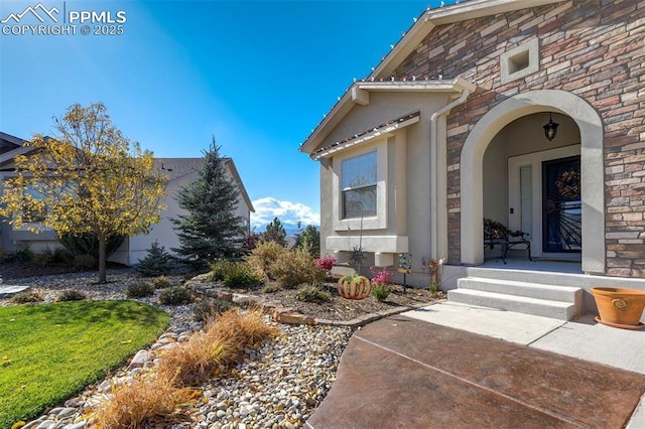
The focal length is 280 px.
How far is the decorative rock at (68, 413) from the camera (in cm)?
248.0
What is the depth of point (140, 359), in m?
3.42
